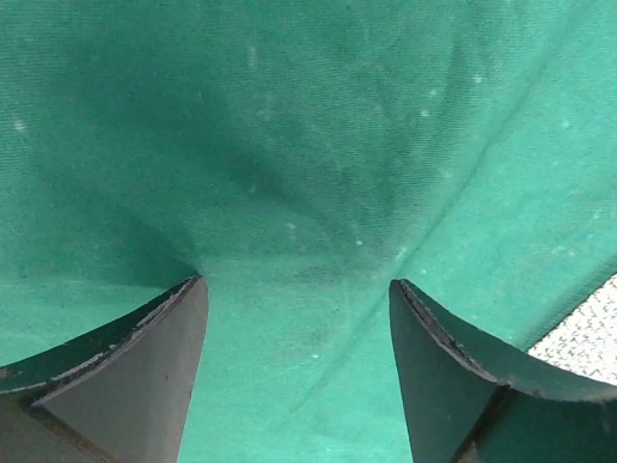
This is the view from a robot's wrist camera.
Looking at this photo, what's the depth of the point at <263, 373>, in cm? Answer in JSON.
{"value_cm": 20.3}

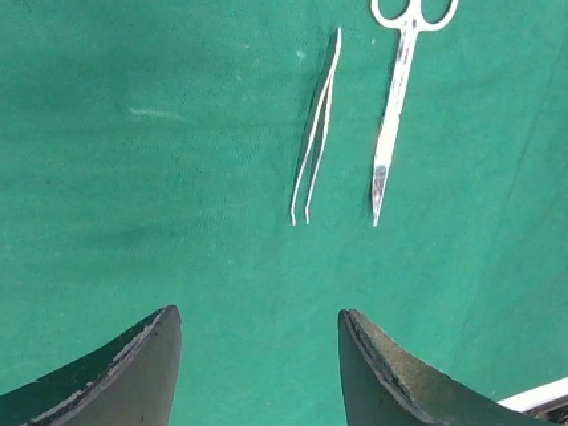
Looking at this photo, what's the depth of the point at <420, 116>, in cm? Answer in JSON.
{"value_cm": 29.7}

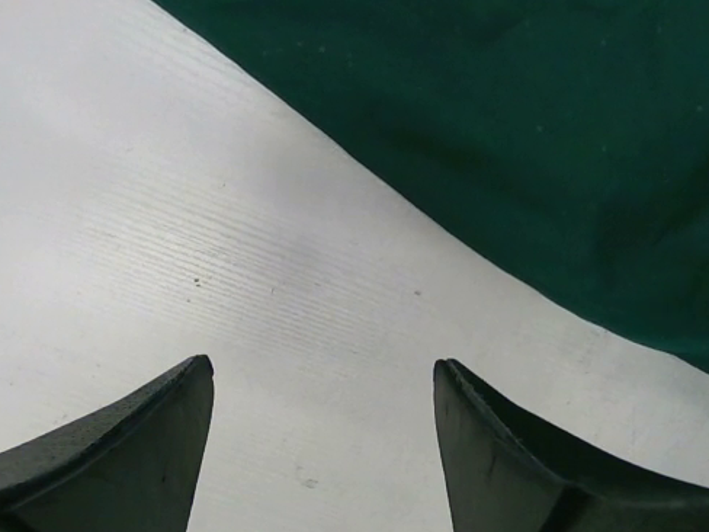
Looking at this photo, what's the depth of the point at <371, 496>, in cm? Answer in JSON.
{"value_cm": 33.1}

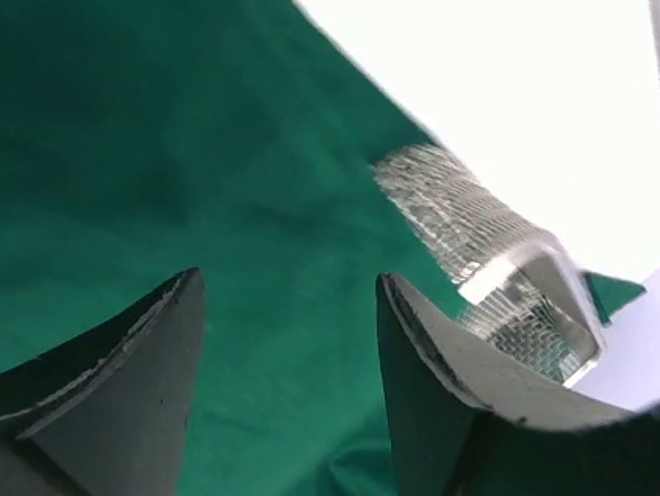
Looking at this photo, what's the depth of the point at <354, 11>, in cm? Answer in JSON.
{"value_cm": 17.3}

